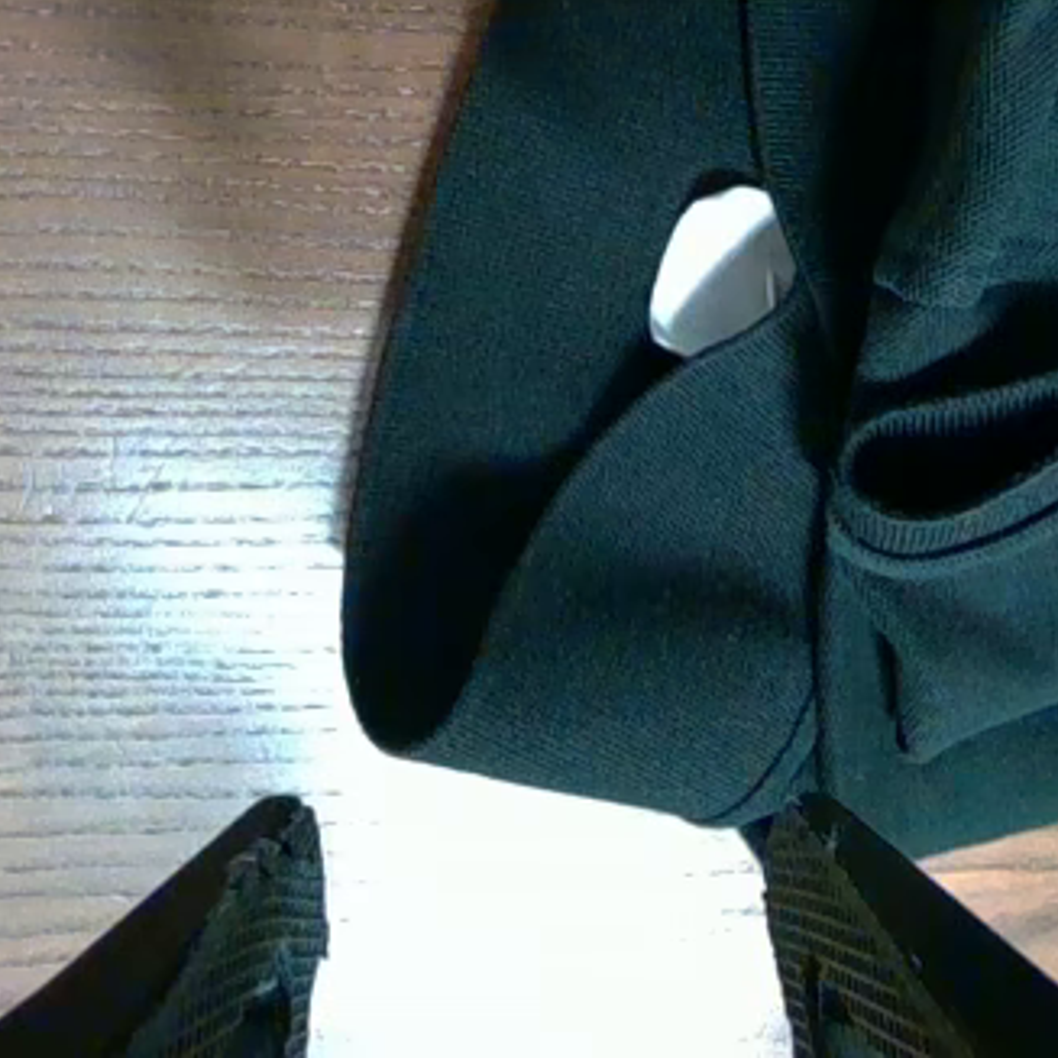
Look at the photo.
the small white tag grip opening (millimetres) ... 24
